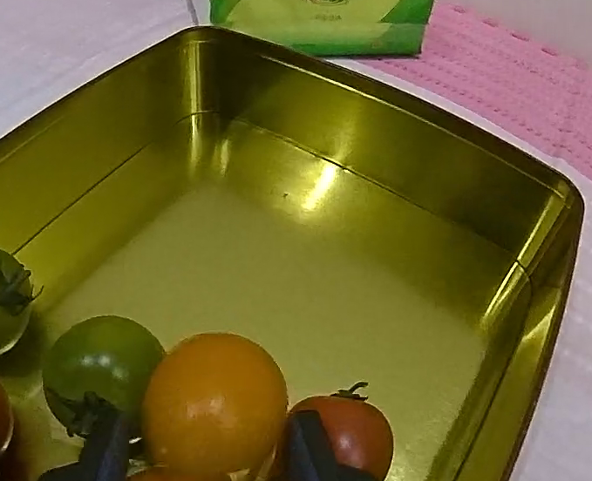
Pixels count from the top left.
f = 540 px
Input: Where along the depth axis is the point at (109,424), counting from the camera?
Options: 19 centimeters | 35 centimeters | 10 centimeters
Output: 10 centimeters
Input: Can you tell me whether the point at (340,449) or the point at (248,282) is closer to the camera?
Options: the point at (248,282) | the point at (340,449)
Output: the point at (340,449)
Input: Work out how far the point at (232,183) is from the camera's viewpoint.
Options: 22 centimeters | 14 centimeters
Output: 22 centimeters
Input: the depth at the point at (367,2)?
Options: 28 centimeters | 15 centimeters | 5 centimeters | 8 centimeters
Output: 28 centimeters
